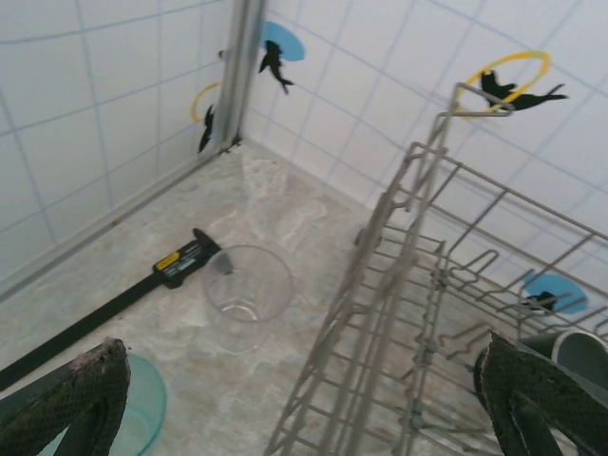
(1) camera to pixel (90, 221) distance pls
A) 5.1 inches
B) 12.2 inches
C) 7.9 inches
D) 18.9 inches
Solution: D
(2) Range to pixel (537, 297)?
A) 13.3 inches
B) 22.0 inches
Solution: B
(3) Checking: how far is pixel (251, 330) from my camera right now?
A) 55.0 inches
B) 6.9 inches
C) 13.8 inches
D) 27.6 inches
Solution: C
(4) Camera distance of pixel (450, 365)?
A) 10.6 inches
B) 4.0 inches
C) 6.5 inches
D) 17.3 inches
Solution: D
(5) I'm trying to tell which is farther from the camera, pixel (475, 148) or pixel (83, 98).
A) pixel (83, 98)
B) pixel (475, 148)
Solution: B
